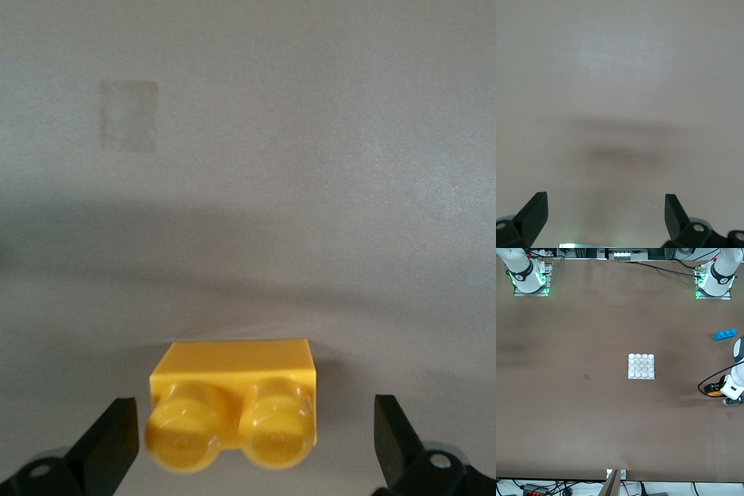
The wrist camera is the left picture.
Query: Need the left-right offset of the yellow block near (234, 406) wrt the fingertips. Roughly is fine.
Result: Left: 8 millimeters
